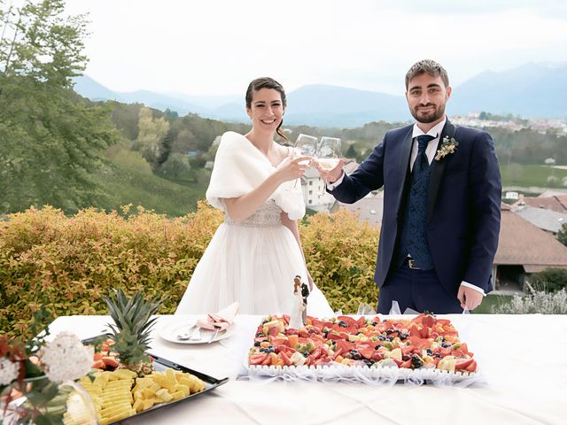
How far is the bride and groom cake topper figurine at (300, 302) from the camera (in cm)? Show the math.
Edges: (300, 275), (295, 329)
True size ≈ 19.1 cm
Size in pixels = √((300 - 295)² + (329 - 275)²) = 54 px
Focal length ≈ 580 px
Depth = focal length × true size / size in pixels = 580 × 19.1 / 54 = 205.1 cm
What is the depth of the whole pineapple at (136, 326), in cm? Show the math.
Edges: (138, 290), (138, 374)
True size ≈ 25.1 cm
Size in pixels = 374 - 290 = 84 px
Depth = focal length × true size / size in pixels = 580 × 25.1 / 84 = 173.3 cm
